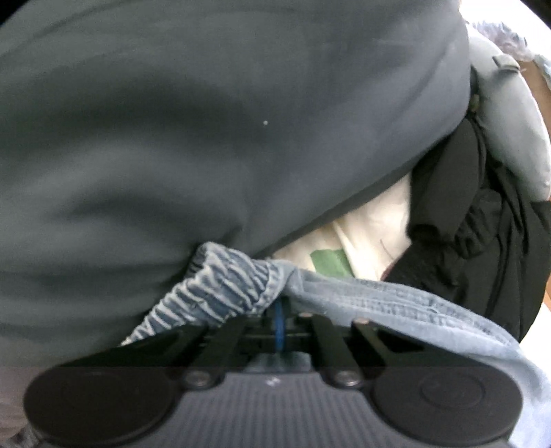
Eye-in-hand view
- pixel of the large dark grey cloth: x=206, y=120
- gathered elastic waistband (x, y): x=220, y=286
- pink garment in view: No.
